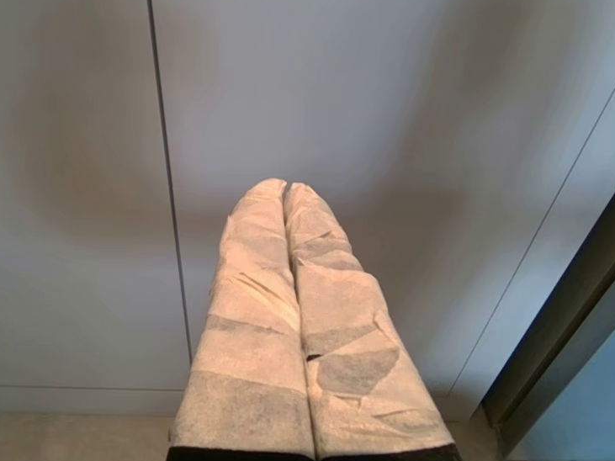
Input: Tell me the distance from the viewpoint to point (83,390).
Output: 97.6 cm.
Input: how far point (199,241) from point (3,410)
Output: 63.8 cm.
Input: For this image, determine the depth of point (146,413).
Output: 105.1 cm.
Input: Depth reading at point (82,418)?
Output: 102.9 cm.
